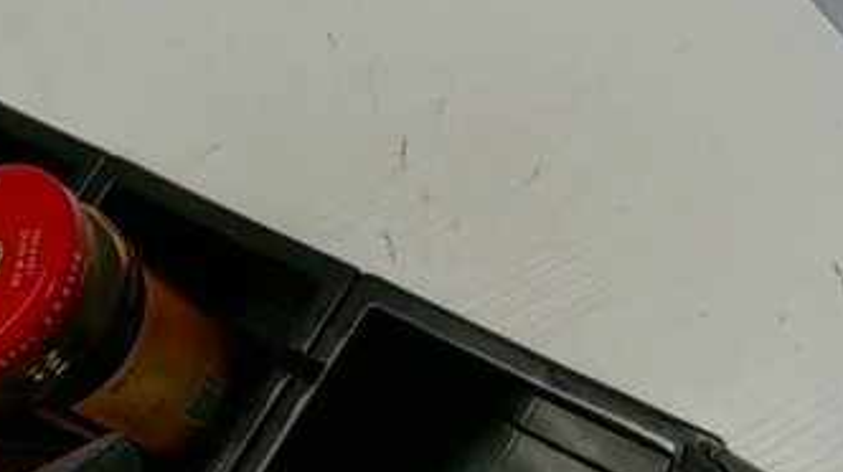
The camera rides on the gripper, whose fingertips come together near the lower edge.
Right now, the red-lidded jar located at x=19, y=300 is 15.8cm from the gripper tips.
